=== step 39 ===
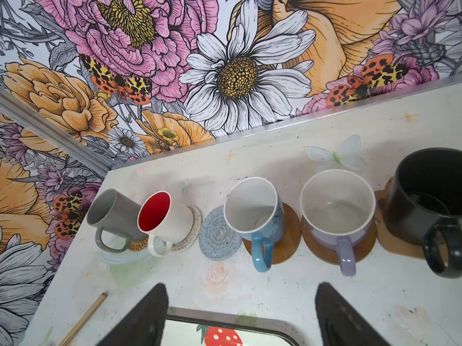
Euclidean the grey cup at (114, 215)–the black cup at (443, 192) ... 55 centimeters
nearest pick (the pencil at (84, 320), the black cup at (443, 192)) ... the black cup
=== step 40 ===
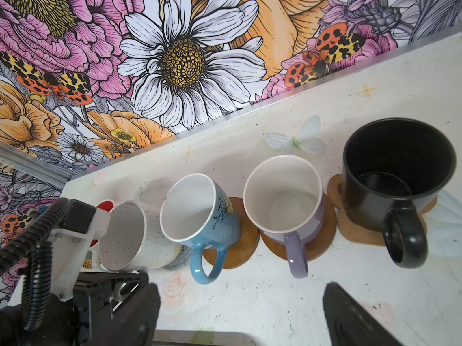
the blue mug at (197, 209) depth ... 29 centimeters
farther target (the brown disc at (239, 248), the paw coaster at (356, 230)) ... the brown disc
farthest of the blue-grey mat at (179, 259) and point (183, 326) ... the blue-grey mat at (179, 259)
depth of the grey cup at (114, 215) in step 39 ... 41 centimeters
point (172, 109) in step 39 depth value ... 55 centimeters
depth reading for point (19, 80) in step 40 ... 45 centimeters
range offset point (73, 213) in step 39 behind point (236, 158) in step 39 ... 20 centimeters
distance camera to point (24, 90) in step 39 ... 58 centimeters
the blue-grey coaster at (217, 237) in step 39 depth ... 39 centimeters
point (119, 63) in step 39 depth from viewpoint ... 47 centimeters
